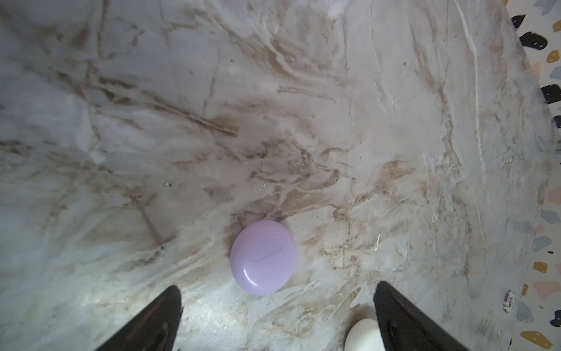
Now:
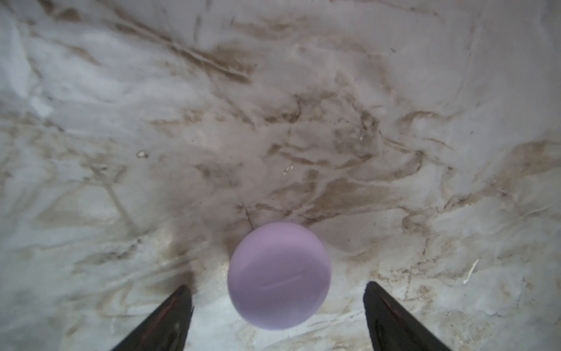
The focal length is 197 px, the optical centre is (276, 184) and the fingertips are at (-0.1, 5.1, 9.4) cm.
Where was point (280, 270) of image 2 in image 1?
[267, 248]
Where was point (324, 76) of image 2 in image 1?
[278, 131]
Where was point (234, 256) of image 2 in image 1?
[233, 248]
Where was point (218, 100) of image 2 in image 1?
[218, 147]
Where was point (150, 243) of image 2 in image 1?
[170, 248]
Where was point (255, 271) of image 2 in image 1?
[252, 250]
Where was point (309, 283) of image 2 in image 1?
[285, 254]
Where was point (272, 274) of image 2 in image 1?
[262, 251]
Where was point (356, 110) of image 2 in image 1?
[298, 148]
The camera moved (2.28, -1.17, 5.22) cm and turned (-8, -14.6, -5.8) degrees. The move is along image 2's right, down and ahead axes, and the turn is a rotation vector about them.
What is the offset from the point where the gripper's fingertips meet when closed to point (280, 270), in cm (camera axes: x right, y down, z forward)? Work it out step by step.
Same point in image 1: (267, 248)
Lens distortion: small
Corrected for the turn = (267, 248) rotated by (8, 14.6, 5.8) degrees = (312, 221)
Shift in y = 221 - 270 = -49 px
Pixels from centre = 221 - 184 = 37 px
Depth = (focal length * move down - pixels from centre * move ahead) / shift = (197 * (-1.17) - 37 * 5.22) / (-49) = (-230.49 - 193.14) / (-49) = -423.63 / (-49) = 8.6 cm
Right of the camera: about 0.2 cm
Down from the camera: about 3.5 cm
From the fingertips = (right, down, depth) - fingertips = (0.2, 3.5, 8.6) - (-0.1, 5.1, 9.4) = (0.3, -1.6, -0.8) cm
Between the fingers? maybe
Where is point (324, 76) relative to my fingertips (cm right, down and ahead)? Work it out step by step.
Same point in image 1: (278, 131)
Lens distortion: small
Corrected for the turn = (278, 131) rotated by (8, 14.6, 5.8) degrees = (338, 100)
Shift in y = 100 - 76 = 24 px
Pixels from centre = 100 - 184 = -84 px
Depth = (focal length * move down - pixels from centre * move ahead) / shift = (197 * (-1.17) - (-84) * 5.22) / 24 = (-230.49 - (-438.48)) / 24 = 207.99 / 24 = 8.7 cm
Right of the camera: about 2.1 cm
Down from the camera: about -4.5 cm
From the fingertips = (right, down, depth) - fingertips = (2.1, -4.5, 8.7) - (-0.1, 5.1, 9.4) = (2.2, -9.6, -0.7) cm
Between the fingers? no
